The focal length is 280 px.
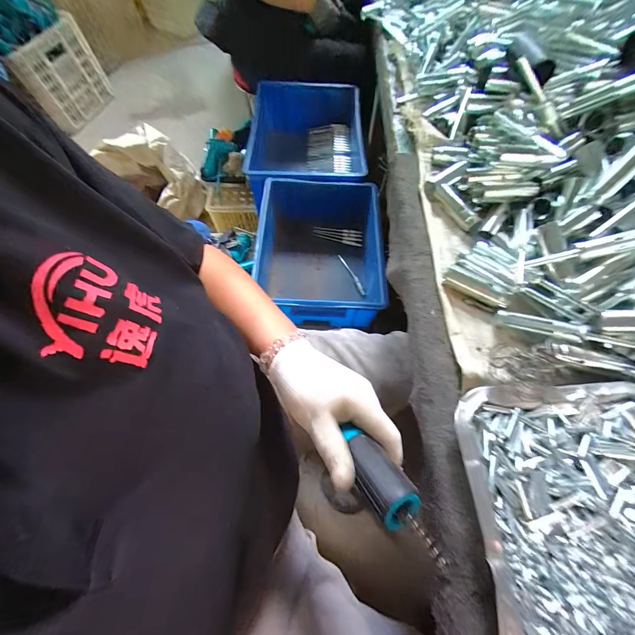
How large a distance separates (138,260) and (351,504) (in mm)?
749

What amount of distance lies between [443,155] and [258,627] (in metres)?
0.631

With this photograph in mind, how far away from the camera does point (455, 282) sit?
319 mm

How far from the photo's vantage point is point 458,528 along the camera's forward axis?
0.226 m

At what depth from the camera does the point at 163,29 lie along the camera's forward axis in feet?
4.916

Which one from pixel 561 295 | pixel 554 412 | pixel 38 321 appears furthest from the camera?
pixel 561 295

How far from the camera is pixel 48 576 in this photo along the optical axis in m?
0.124

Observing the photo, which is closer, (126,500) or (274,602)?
(126,500)

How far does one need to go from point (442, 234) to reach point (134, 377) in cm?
36.1

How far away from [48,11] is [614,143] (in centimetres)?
201.6

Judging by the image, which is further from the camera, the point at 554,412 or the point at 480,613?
the point at 554,412

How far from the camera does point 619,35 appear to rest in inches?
14.06

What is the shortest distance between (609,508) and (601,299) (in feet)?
0.621

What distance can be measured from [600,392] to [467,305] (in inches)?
5.25

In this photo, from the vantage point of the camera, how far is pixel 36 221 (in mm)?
147

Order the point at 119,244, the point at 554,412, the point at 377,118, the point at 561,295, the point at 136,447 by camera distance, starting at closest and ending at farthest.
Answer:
the point at 136,447 < the point at 119,244 < the point at 554,412 < the point at 561,295 < the point at 377,118

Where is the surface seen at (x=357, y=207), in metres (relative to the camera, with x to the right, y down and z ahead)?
(0.099, -0.272, 0.694)

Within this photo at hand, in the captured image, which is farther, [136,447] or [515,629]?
[515,629]

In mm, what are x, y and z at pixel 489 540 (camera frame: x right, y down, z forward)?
(128, 165, 208)

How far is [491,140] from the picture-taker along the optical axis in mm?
377

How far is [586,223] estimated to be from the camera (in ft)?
1.002

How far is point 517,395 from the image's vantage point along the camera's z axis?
25.0 cm

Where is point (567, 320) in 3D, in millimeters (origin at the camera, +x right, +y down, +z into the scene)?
(253, 3, 284)
